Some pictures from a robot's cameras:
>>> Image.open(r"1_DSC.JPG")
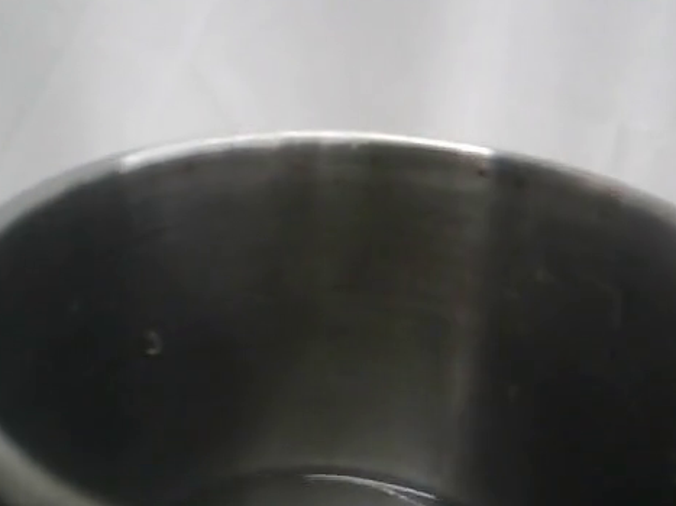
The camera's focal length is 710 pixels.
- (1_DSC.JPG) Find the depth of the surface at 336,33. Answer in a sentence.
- The depth is 311 mm.
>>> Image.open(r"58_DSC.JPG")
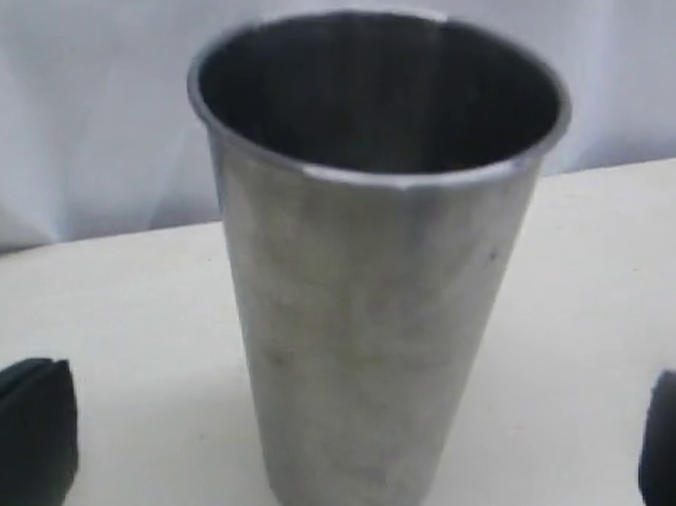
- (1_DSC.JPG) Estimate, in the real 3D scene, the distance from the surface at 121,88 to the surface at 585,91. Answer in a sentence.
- It's about 236 mm.
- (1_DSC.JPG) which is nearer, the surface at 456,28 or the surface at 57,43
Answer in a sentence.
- The surface at 57,43 is the nearer one.
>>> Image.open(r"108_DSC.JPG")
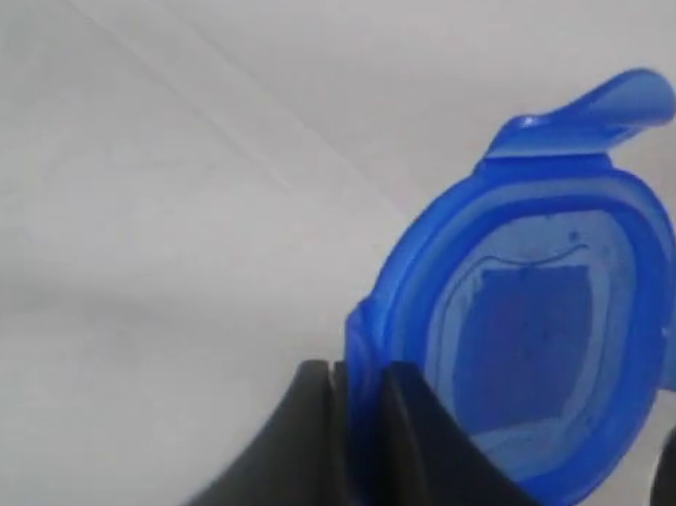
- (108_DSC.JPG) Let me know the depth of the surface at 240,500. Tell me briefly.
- Looks like 75 mm.
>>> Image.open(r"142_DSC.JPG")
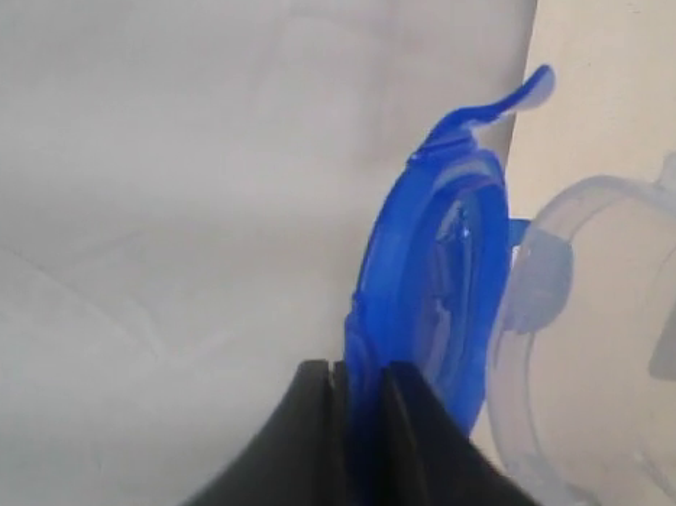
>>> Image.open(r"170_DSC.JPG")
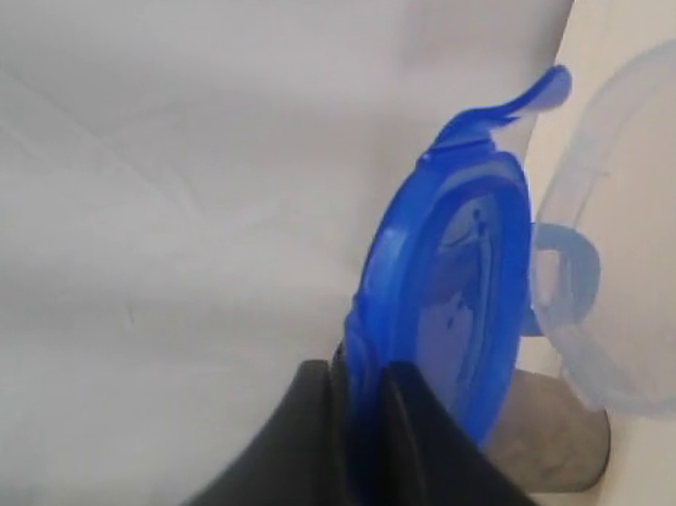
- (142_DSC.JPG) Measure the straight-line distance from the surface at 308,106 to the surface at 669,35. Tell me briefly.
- 228 mm or so.
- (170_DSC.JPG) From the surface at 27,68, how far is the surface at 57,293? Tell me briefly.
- Somewhere around 148 mm.
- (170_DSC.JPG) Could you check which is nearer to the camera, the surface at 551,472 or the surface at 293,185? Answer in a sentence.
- The surface at 551,472 is closer.
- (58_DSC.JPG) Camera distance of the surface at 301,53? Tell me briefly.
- Depth: 202 mm.
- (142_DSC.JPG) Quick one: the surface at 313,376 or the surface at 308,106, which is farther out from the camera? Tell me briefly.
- Farther: the surface at 308,106
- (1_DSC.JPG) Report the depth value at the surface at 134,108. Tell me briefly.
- Maybe 294 mm.
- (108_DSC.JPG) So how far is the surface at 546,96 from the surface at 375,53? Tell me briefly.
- Just about 99 mm.
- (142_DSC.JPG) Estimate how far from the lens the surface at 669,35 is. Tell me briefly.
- Approximately 373 mm.
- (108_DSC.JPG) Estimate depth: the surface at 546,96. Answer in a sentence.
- The depth is 395 mm.
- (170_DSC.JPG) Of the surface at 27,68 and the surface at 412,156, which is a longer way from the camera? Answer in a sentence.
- The surface at 412,156 is further.
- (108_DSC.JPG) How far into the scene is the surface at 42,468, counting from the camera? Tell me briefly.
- Roughly 417 mm from the viewpoint.
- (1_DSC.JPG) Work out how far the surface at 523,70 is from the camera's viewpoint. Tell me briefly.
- Looks like 356 mm.
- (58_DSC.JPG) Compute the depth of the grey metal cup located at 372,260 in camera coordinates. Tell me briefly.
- 159 mm from the camera.
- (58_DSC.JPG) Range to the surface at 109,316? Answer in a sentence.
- That's 318 mm.
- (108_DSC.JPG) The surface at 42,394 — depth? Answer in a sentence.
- Its depth is about 408 mm.
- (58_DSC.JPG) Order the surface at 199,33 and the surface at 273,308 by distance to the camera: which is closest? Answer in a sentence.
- The surface at 273,308 is the nearer one.
